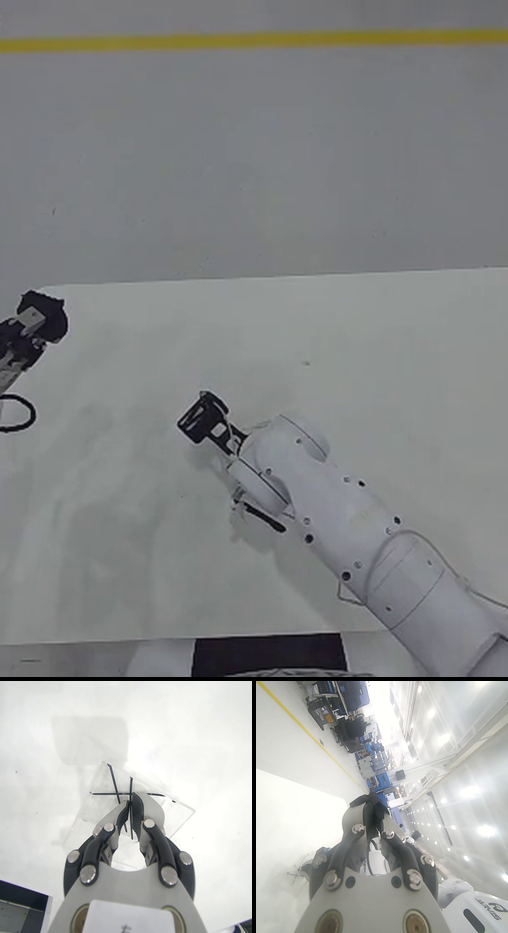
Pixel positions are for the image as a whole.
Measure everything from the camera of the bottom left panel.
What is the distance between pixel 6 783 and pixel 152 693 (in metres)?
0.173

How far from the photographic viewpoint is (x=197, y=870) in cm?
21.0

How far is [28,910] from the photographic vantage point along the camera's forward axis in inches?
19.85

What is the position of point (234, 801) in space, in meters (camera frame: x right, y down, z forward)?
(0.147, -0.008, 0.139)

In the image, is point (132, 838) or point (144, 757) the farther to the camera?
point (132, 838)

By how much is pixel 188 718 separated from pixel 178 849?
0.390 feet

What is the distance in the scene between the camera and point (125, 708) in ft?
0.292

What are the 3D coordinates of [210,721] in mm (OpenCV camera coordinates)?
(82, -84, 95)

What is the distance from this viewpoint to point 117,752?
0.350ft

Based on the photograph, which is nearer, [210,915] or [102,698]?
[102,698]

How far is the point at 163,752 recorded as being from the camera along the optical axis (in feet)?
0.353

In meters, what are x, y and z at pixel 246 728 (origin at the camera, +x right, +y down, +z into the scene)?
(0.124, -0.080, 0.098)

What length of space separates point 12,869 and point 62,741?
0.214 metres

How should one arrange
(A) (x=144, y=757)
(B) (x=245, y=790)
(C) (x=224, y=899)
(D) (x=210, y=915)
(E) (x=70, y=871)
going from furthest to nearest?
(D) (x=210, y=915), (C) (x=224, y=899), (B) (x=245, y=790), (A) (x=144, y=757), (E) (x=70, y=871)

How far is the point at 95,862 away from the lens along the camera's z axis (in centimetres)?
6.5

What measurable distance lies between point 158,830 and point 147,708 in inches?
4.28

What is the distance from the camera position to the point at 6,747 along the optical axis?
0.101 metres

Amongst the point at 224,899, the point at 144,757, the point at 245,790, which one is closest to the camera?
the point at 144,757

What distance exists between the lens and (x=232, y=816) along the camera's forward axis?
0.151 m

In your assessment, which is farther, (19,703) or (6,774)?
(6,774)

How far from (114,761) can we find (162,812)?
72 millimetres

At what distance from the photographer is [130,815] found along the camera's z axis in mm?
144

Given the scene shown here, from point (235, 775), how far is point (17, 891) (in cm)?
75.6
